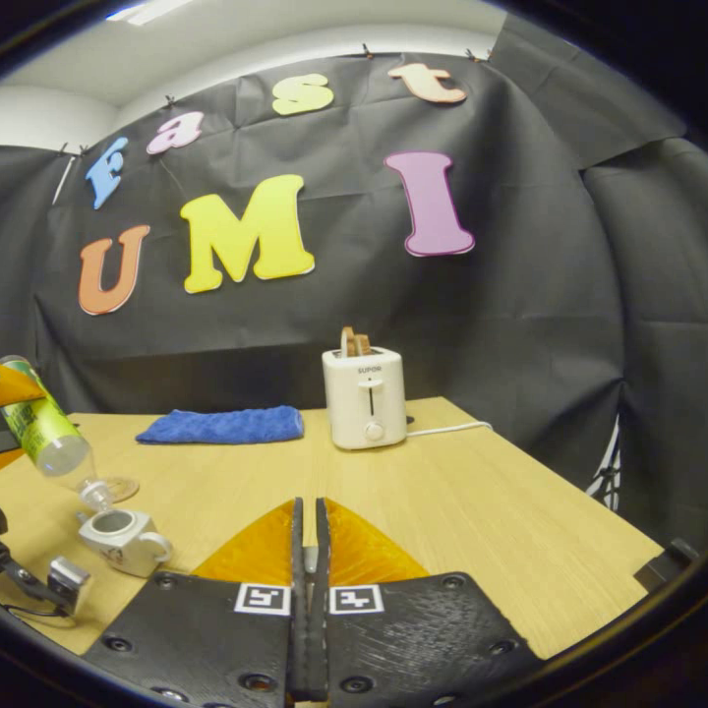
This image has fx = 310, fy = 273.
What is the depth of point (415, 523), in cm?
26.5
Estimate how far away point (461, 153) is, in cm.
53.3
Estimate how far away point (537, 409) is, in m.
0.586
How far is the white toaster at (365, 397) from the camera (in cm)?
49.1
